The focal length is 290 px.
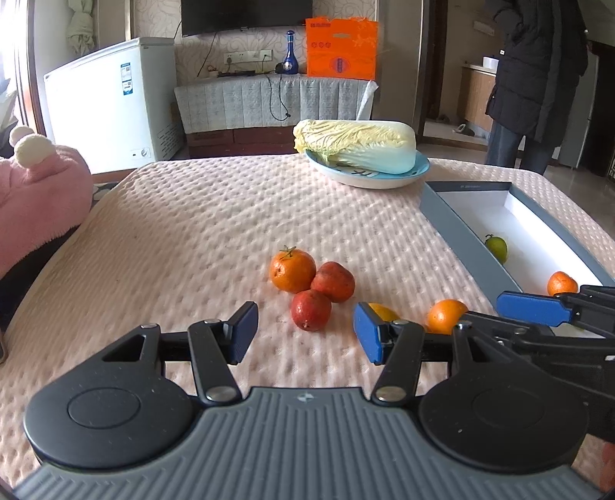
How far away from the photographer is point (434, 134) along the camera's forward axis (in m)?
2.35

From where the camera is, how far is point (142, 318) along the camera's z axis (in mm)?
216

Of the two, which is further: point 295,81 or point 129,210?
point 295,81

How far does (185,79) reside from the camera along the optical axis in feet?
5.79

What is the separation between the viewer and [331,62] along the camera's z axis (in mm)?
1439

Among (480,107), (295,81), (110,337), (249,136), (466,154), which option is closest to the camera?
(110,337)

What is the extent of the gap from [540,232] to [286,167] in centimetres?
41.4

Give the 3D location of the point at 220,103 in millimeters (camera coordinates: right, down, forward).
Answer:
(-529, -844, 1561)

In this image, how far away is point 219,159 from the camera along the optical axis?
50.9cm

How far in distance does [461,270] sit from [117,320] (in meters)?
0.34

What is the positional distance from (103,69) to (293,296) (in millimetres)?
1785

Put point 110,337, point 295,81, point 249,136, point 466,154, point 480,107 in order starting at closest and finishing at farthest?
point 110,337
point 295,81
point 249,136
point 466,154
point 480,107

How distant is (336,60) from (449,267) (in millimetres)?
1577

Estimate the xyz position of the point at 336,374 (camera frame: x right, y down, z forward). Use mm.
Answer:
(21, 94, 186)

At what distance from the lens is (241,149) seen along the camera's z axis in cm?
173.9

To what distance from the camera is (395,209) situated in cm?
36.7

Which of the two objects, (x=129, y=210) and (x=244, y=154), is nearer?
(x=129, y=210)

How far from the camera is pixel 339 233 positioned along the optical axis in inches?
12.67

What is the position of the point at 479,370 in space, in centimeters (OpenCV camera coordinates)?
(4.6, 3.5, 6.1)

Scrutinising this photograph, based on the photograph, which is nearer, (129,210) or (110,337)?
(110,337)

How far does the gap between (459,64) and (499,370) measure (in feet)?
12.64

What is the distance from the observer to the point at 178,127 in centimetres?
180.7

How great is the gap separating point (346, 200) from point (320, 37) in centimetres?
144.8
